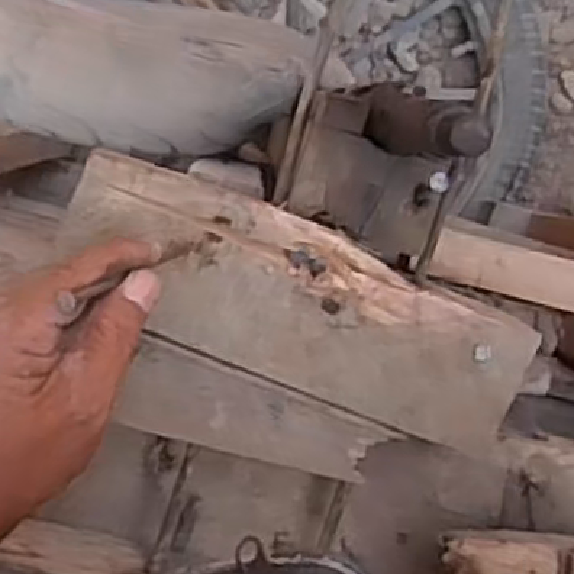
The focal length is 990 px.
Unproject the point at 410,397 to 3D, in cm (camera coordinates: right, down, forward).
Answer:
(6.0, 5.3, 48.3)

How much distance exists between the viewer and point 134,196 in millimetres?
454

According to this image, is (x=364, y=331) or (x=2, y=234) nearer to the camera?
(x=364, y=331)

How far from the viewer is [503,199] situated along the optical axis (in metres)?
1.10

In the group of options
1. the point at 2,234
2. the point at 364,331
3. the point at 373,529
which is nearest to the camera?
the point at 364,331

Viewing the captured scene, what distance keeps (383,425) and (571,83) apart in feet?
2.64

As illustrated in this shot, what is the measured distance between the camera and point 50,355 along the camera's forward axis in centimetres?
37.5

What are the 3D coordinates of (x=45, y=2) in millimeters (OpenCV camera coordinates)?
(-130, -154, 523)

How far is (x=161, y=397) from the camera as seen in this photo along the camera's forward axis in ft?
1.54

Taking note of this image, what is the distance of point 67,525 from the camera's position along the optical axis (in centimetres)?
52.9

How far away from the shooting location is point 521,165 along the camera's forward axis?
1111mm

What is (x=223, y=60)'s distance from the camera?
22.75 inches

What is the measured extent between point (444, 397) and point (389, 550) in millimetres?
105

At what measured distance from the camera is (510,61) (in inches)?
43.13

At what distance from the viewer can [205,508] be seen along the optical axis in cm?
52.8

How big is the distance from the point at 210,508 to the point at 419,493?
11.2cm

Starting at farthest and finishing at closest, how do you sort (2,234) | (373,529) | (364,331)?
(2,234) > (373,529) > (364,331)

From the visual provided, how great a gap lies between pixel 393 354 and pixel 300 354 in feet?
0.15

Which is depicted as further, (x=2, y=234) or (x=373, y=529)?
(x=2, y=234)

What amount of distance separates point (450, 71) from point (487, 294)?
2.137 ft

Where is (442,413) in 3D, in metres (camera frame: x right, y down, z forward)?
(0.076, 0.061, 0.485)

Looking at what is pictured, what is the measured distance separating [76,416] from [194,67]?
25.7 cm
